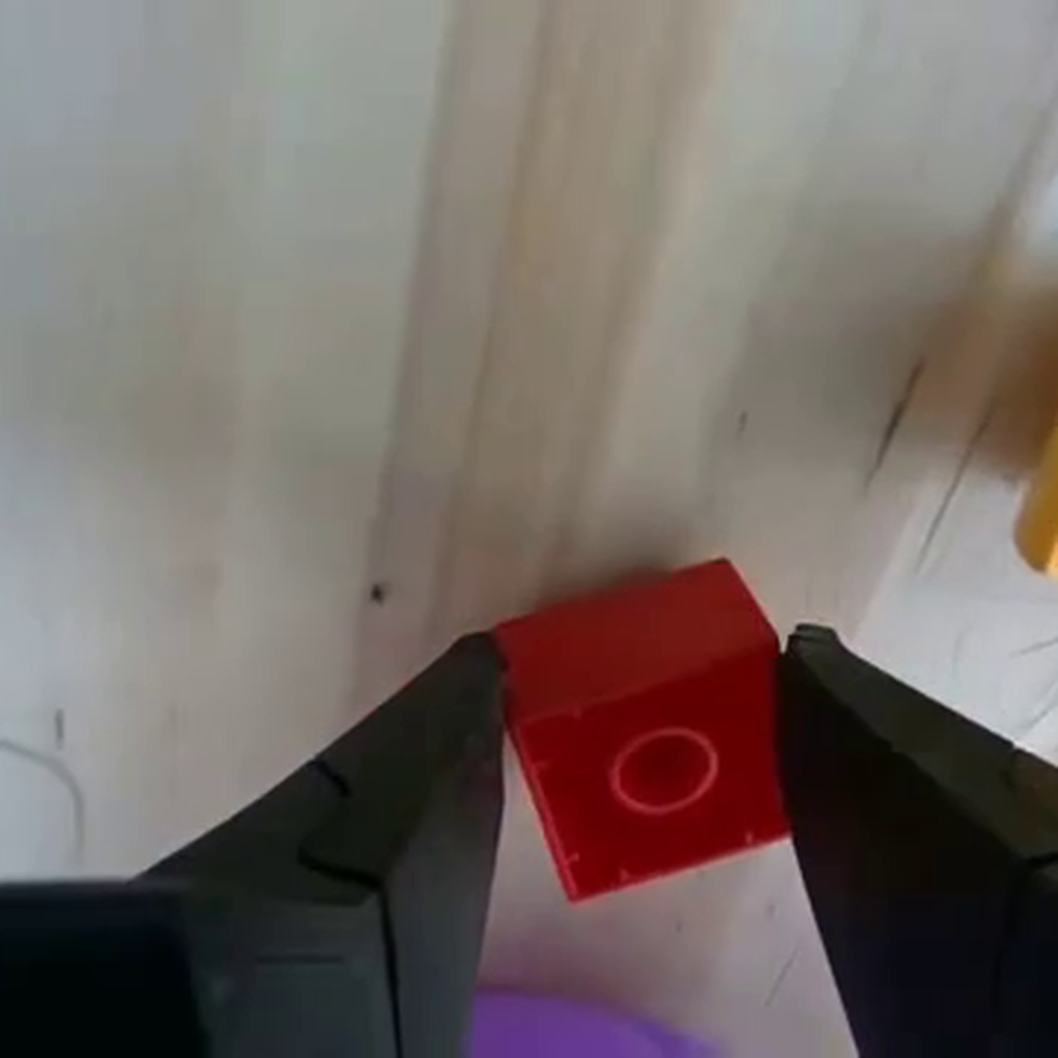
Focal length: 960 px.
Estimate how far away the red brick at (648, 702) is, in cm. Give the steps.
Physical size: about 3.4 cm
Edge pixels: (614, 587), (698, 866)
Apparent size = sqrt((698 - 614)^2 + (866 - 587)^2) = 291 px
Depth = focal length * physical size / apparent size = 960 * 3.4 / 291 = 11.2 cm
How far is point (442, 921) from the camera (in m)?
0.074
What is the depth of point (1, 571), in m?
0.114
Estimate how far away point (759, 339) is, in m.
0.115
